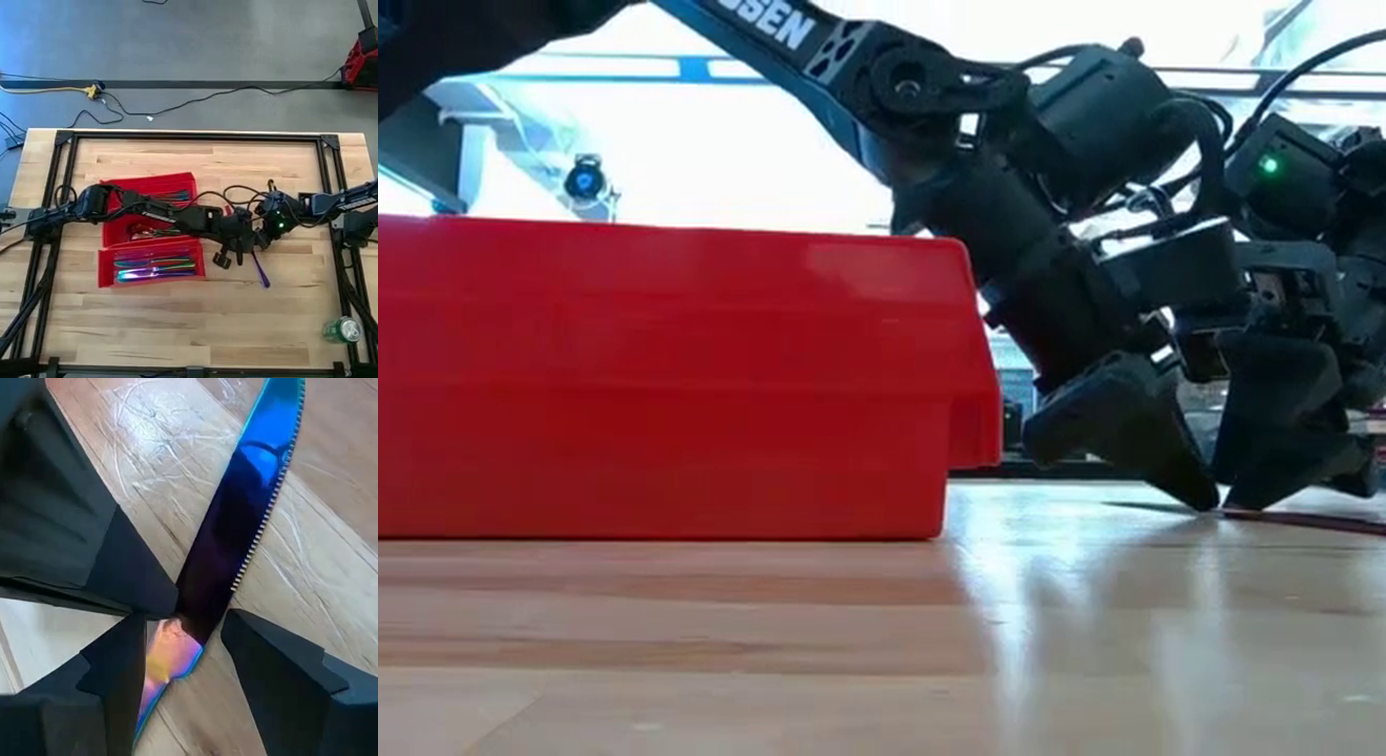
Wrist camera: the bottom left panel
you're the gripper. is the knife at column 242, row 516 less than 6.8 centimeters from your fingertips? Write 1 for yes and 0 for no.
1

